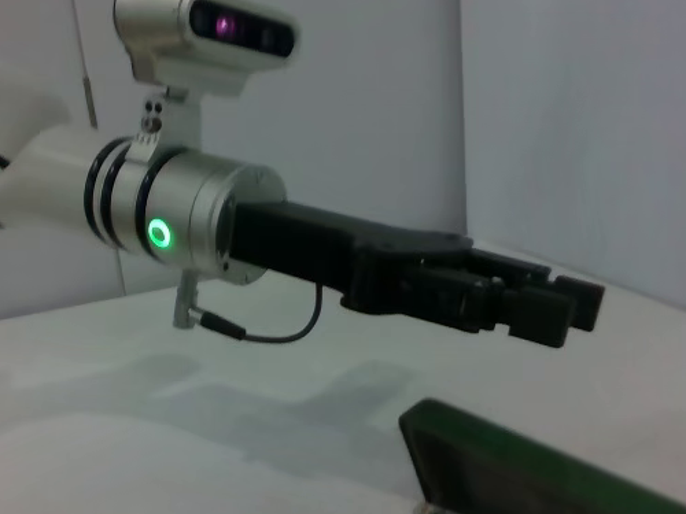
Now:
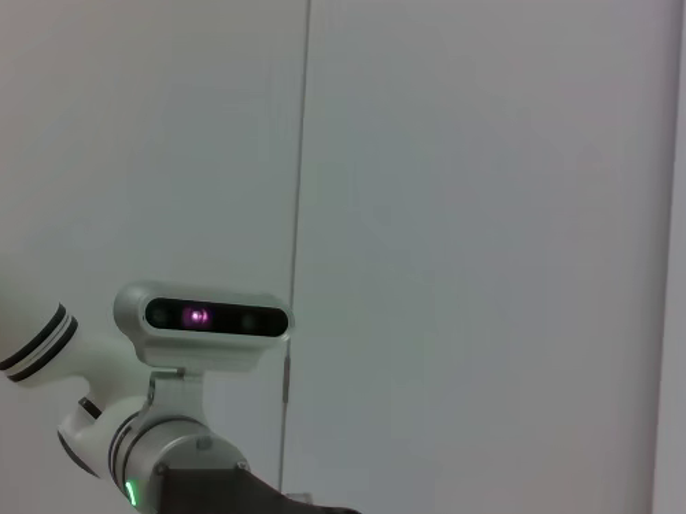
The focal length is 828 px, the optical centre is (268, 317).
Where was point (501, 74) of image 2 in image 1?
out of view
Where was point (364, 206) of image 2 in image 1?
out of view
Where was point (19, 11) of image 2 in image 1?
out of view
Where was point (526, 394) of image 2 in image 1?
[336, 77]
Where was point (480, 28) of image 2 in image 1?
out of view
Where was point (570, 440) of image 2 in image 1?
[383, 117]
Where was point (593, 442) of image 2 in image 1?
[405, 114]
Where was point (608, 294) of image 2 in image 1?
out of view
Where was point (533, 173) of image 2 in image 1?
out of view
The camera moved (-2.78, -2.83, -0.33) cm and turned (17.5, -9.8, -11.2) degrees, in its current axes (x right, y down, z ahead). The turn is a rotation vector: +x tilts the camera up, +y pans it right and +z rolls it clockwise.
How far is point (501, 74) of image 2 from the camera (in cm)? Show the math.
Match in image 1: out of view, so can't triangulate
Depth ≈ 78.4 cm
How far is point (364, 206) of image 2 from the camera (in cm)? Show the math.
Match in image 1: out of view, so can't triangulate
Depth ≈ 77.6 cm
